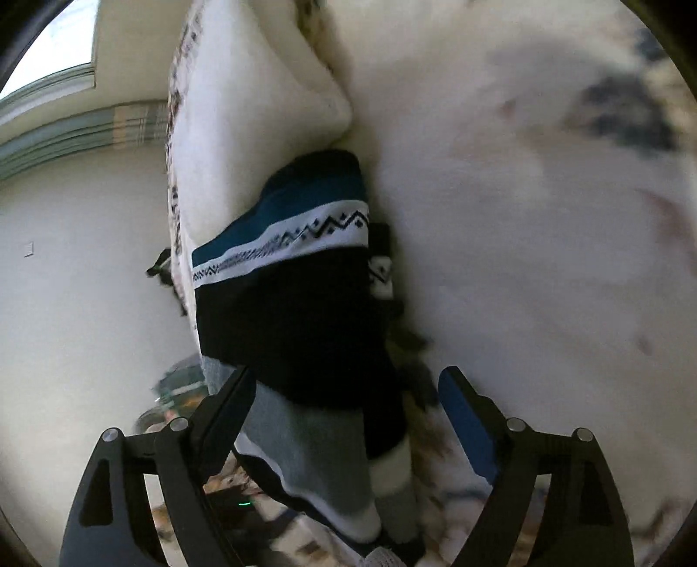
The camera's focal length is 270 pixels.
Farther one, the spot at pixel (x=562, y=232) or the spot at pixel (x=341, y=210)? The spot at pixel (x=341, y=210)
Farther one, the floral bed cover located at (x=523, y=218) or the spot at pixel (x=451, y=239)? The spot at pixel (x=451, y=239)
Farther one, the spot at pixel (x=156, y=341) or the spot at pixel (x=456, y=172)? The spot at pixel (x=156, y=341)
